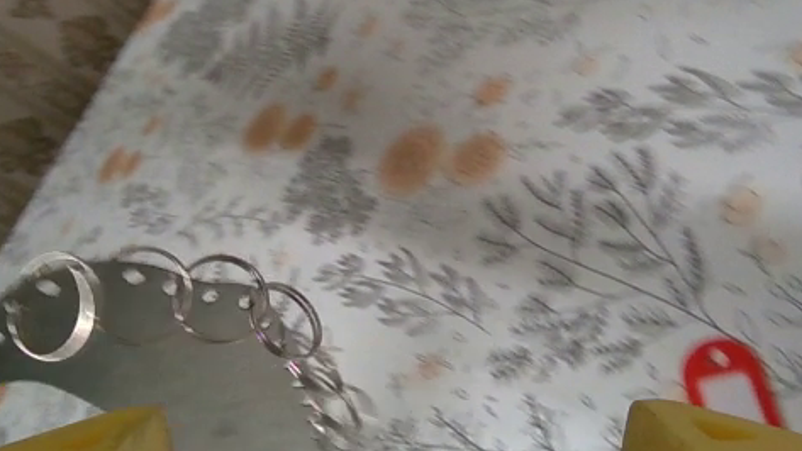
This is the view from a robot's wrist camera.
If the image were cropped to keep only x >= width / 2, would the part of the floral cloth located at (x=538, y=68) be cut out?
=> no
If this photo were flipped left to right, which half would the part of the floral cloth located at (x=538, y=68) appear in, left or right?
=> left
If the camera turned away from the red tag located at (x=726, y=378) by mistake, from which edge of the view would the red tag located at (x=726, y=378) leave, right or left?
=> right
